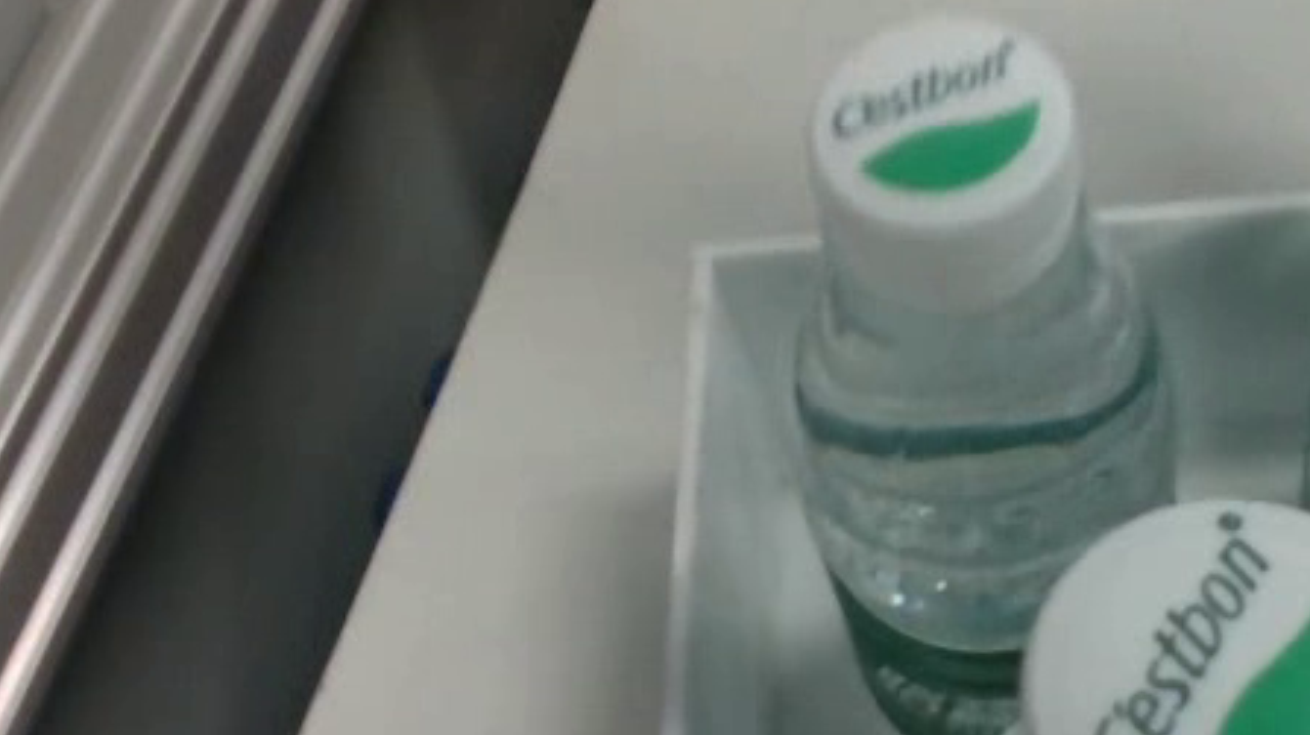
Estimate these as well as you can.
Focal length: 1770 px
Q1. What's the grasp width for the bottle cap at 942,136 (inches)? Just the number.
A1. 1.2

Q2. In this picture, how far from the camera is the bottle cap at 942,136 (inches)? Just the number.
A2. 8.2

